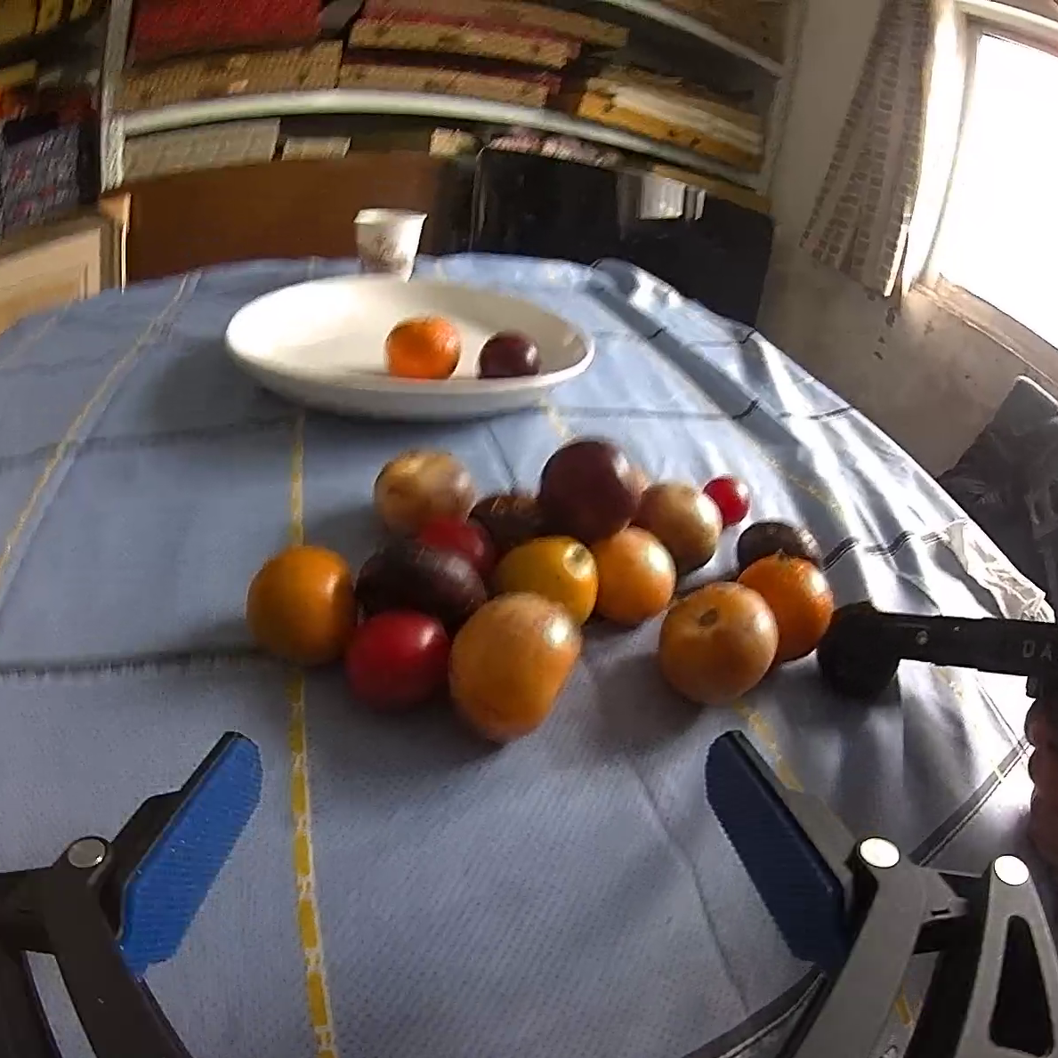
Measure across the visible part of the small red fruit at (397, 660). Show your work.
Real size ≈ 3.0 cm
Edges: (397, 610), (397, 709)
Size in pixels = 709 - 610 = 99 px
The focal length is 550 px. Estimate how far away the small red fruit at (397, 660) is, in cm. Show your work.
Depth = focal length × real size / size in pixels = 550 × 3.0 / 99 = 16.7 cm
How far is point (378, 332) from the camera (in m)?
0.402
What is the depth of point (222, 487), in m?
0.245
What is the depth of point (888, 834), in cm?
14.0
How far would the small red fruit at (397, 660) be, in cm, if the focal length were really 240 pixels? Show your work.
Depth = focal length × real size / size in pixels = 240 × 3.0 / 99 = 7.3 cm
